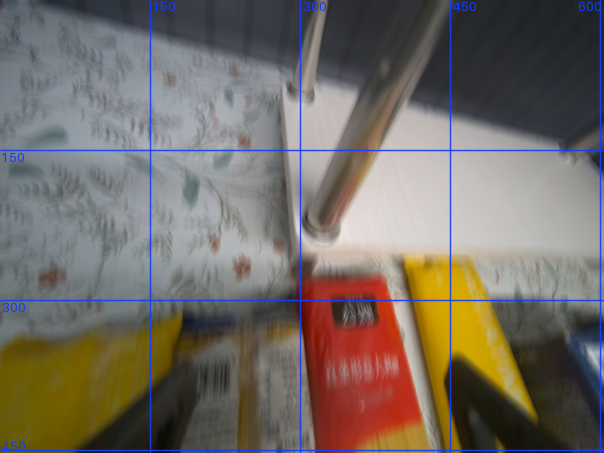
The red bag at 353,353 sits 9.9 centimeters from the gripper's fingertips.
